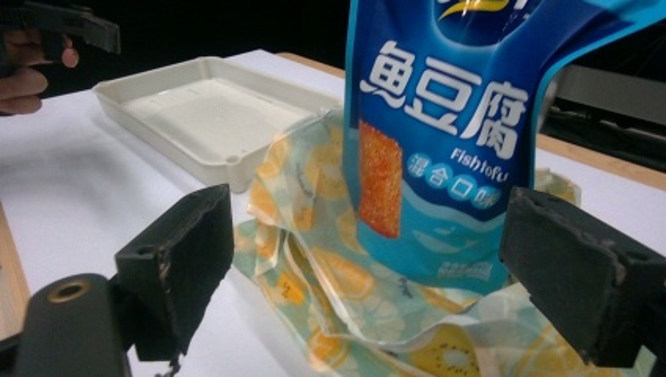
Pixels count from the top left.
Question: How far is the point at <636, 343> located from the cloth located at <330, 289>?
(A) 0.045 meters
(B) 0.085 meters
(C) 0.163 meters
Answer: (C)

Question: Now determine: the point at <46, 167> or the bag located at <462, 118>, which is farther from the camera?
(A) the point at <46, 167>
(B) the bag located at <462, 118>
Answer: (A)

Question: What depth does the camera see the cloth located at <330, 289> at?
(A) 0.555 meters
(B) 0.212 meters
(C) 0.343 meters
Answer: (B)

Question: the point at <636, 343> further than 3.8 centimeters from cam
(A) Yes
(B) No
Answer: (A)

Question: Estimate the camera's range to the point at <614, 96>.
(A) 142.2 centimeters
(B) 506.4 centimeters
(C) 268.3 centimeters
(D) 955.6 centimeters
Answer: (A)

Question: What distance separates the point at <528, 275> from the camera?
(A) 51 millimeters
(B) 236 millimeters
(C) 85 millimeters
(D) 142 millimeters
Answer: (C)

